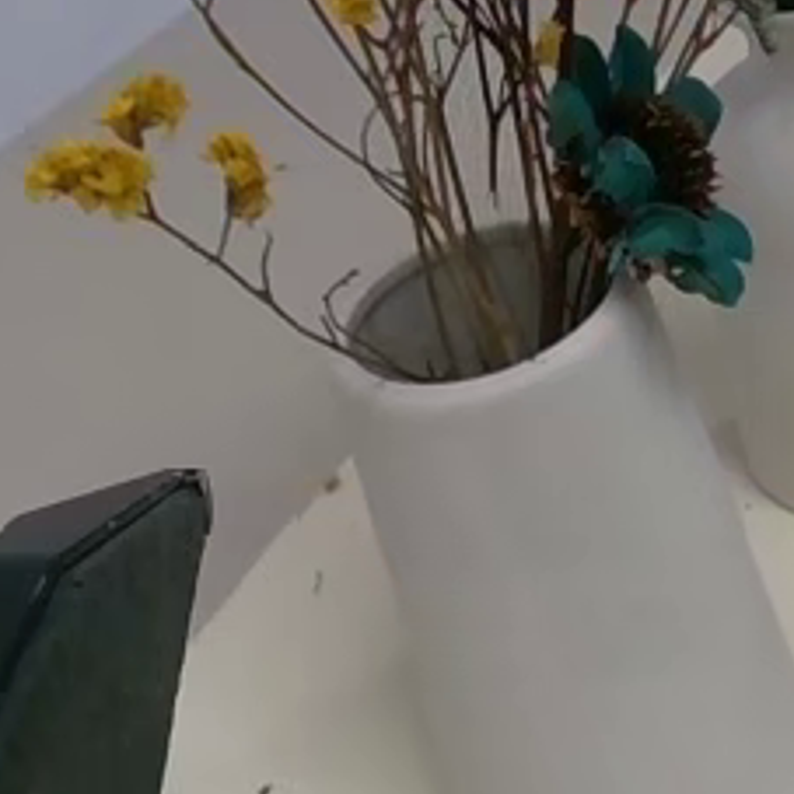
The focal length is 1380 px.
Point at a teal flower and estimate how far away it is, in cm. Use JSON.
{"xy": [634, 152], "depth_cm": 20.2}
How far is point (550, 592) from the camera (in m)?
0.23
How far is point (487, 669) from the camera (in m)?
0.24
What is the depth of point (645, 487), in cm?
23.1
